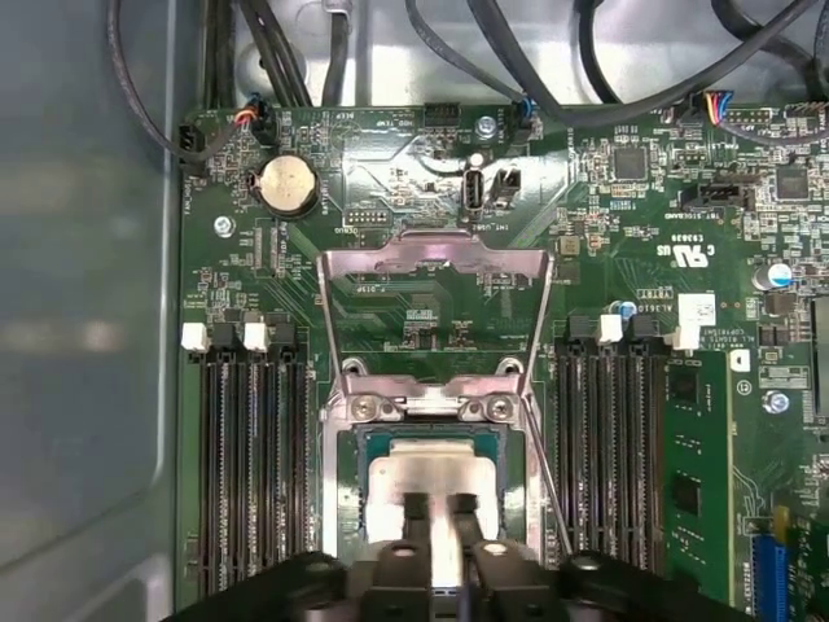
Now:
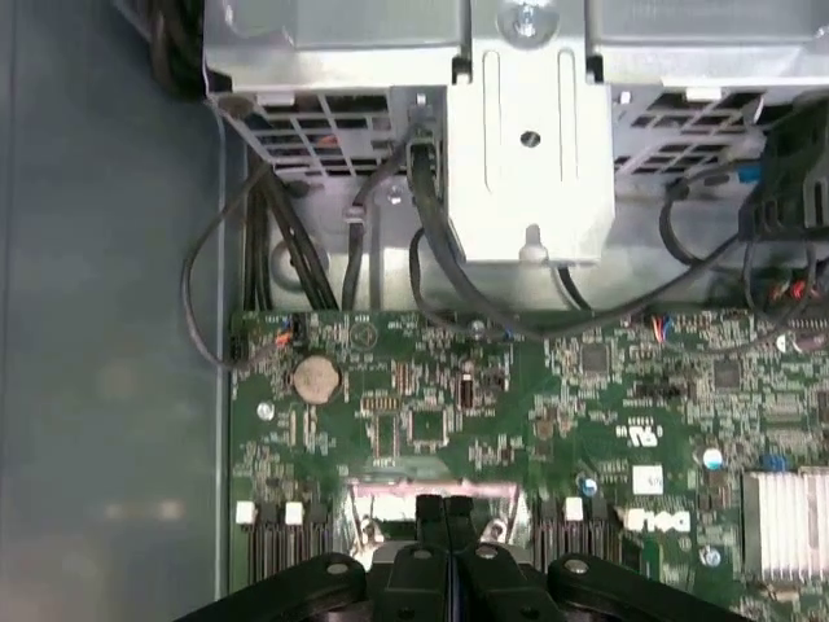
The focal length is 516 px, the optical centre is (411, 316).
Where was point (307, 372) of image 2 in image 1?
[276, 173]
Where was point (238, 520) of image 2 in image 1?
[186, 346]
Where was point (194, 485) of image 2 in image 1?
[127, 289]
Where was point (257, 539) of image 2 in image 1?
[211, 378]
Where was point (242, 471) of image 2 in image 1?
[195, 301]
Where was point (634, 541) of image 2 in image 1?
[687, 363]
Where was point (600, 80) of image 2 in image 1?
out of view
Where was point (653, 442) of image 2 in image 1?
[703, 263]
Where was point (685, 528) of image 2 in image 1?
[744, 368]
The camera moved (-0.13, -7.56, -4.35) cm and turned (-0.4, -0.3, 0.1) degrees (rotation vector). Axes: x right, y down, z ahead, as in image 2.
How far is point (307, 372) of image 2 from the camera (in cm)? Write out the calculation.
Same point in image 1: (276, 173)
Lens distortion: small
With the camera's turn undone = (276, 173) rotated by (0.4, 0.3, -0.1) degrees = (278, 170)
Disparity in y = 170 − 372 = -202 px
Pixels from centre = 170 − 316 = -146 px
Depth = (focal length × move down − pixels from centre × move ahead) / disparity = (516 × (-7.56) − (-146) × (-4.35)) / (-202) = (-3900.96 − 635.1) / (-202) = -4536.06 / (-202) = 22.5 cm
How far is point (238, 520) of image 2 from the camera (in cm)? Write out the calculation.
Same point in image 1: (186, 346)
Lens distortion: small
With the camera's turn undone = (186, 346) rotated by (0.4, 0.3, -0.1) degrees = (189, 343)
Disparity in y = 343 − 520 = -177 px
Pixels from centre = 343 − 316 = 27 px
Depth = (focal length × move down − pixels from centre × move ahead) / disparity = (516 × (-7.56) − 27 × (-4.35)) / (-177) = (-3900.96 − (-117.45)) / (-177) = -3783.51 / (-177) = 21.4 cm
